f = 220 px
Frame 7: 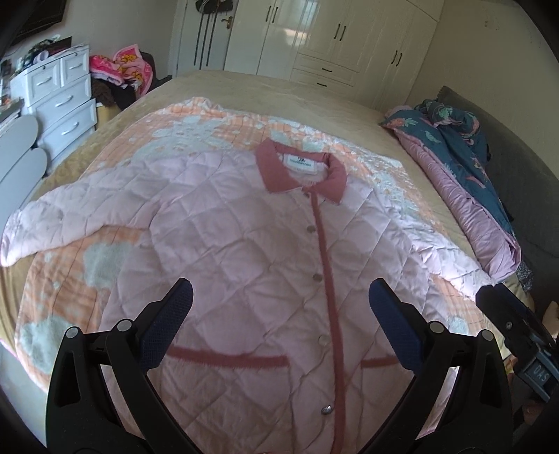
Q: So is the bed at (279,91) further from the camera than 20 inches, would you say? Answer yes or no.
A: yes
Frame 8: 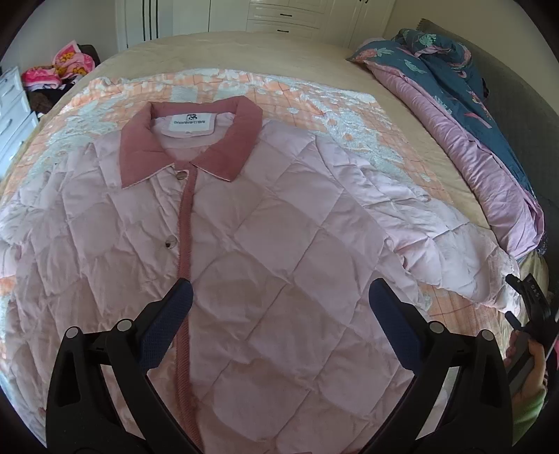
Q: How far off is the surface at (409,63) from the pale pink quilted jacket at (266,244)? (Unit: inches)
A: roughly 40.0 inches
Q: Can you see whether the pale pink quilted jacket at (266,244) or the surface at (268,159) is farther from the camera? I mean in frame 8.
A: the surface at (268,159)
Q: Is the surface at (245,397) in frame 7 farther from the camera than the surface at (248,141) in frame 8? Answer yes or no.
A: no
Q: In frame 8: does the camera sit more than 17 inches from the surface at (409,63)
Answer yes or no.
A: yes
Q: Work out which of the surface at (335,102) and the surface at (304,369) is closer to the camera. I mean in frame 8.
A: the surface at (304,369)
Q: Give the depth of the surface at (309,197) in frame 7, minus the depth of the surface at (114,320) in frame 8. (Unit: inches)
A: 11.9 inches
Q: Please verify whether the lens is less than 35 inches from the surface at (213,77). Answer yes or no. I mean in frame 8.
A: yes
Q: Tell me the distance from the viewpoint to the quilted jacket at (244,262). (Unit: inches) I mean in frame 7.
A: roughly 11.7 inches
